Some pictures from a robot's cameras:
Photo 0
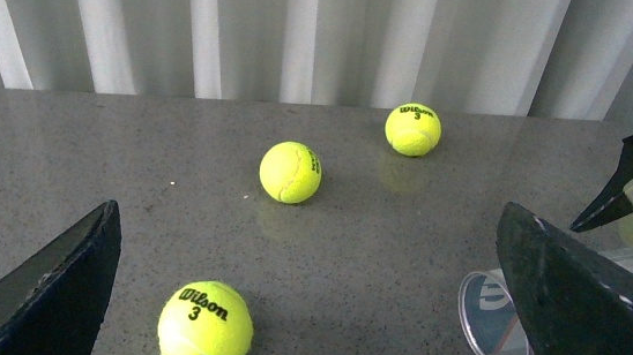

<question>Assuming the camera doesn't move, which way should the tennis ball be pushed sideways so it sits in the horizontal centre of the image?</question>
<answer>Right</answer>
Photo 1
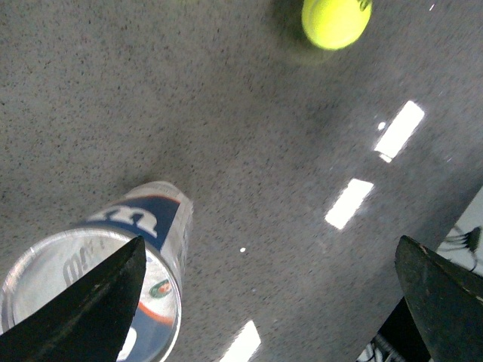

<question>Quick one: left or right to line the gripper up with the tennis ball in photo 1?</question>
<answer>Right</answer>
